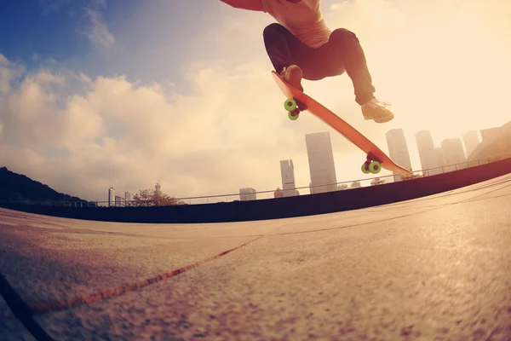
the skateboard at (x=338, y=125) ↔ the spot at (x=289, y=32) distance (cm) ... 44.9
viewer distance to the spot at (x=289, y=32) (cm) ... 117.4
point-to-point distance the spot at (x=289, y=70)–the spot at (x=299, y=45) (cm) ... 16.9
the skateboard camera depth (cm) ... 126.2
the spot at (x=314, y=67) depth (cm) ... 125.6
the spot at (x=299, y=45) depth estimate (cm) ... 119.9
